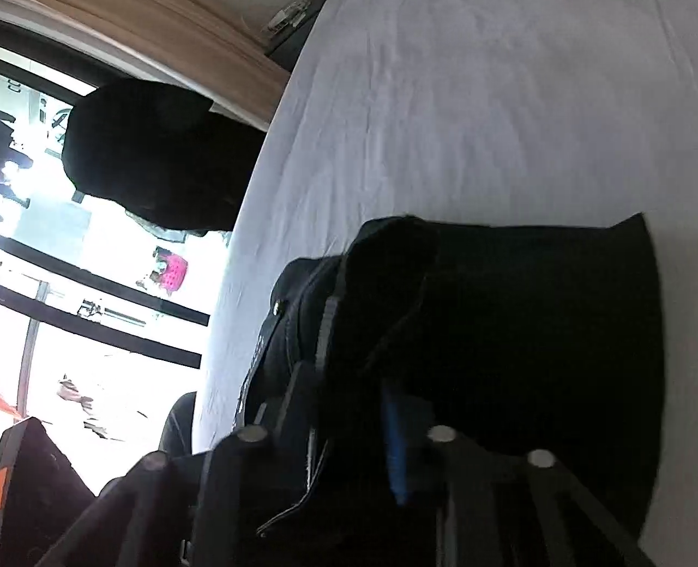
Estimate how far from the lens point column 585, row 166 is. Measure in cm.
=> 18 cm
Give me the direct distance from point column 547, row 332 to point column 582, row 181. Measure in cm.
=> 11 cm
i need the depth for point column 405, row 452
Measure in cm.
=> 7 cm
